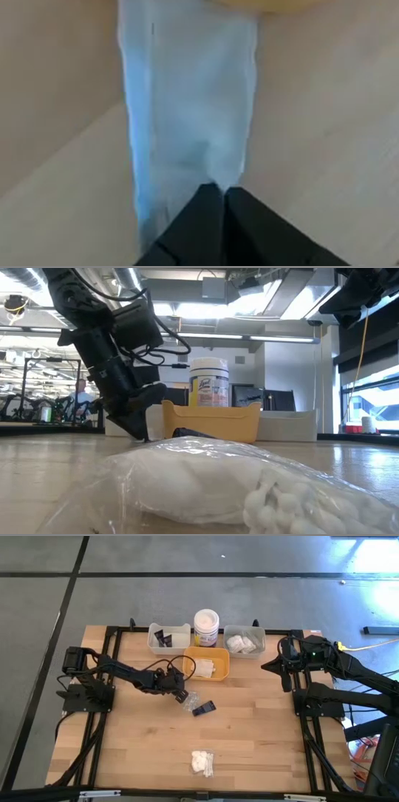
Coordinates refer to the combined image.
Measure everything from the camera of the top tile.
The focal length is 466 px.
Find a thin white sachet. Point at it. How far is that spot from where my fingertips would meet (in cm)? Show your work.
Where the fingertips would meet: pixel (219, 206), depth ≈ 11.0 cm
Thin white sachet: pixel (194, 94), depth ≈ 11.0 cm
Ahead = object depth - fingertip depth = 11.0 - 11.0 = 0.0 cm
Right of the fingertips ≈ -0.6 cm
Down from the fingertips ≈ -2.6 cm
Straight-line distance = √(ahead² + right² + down²) = √(0.0² + (-0.6)² + (-2.6)²) = 2.7 cm
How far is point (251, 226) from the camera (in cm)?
8.3
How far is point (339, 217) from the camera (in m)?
0.104
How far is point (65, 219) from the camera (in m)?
0.104
